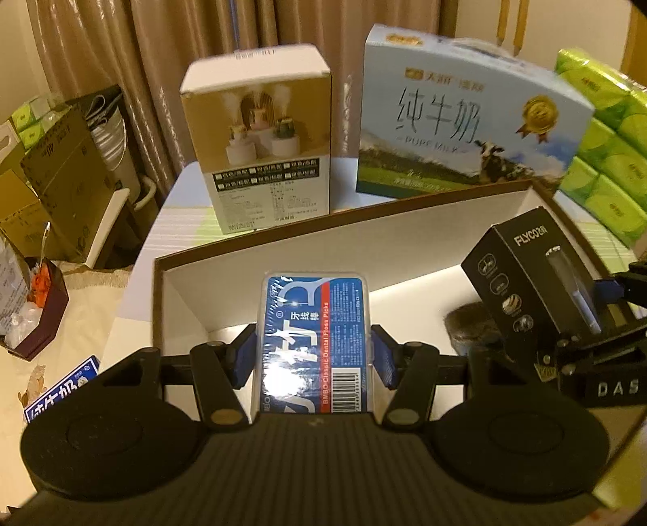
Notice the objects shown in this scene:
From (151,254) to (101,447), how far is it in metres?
0.332

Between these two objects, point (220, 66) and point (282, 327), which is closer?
point (282, 327)

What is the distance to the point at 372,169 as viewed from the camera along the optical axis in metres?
0.349

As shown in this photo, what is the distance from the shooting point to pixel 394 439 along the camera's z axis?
53 millimetres

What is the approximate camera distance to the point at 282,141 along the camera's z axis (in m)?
0.264

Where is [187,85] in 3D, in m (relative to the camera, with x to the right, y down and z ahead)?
(-0.111, -0.148, 0.213)

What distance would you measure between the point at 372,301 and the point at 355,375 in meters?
0.169

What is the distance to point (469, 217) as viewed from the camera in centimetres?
24.3

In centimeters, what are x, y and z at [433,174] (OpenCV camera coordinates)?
(14.0, -9.9, 33.1)

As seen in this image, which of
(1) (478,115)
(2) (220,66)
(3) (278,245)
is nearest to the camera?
(3) (278,245)

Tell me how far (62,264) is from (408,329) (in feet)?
3.090

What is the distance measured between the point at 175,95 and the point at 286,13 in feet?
1.852

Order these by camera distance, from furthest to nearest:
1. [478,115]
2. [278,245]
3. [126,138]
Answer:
[126,138] > [478,115] > [278,245]

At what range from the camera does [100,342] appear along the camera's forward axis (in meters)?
0.530

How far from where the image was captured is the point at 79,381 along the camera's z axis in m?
0.383

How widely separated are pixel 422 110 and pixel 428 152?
0.053 m

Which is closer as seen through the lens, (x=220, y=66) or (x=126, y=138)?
(x=220, y=66)

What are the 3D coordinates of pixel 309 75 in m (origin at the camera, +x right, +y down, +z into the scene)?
(-0.005, -0.152, 0.219)

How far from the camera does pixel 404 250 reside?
0.825 feet

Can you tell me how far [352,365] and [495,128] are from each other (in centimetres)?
29.0

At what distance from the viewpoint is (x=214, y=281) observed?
0.213 metres

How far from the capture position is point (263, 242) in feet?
0.649

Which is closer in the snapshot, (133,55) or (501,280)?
(501,280)
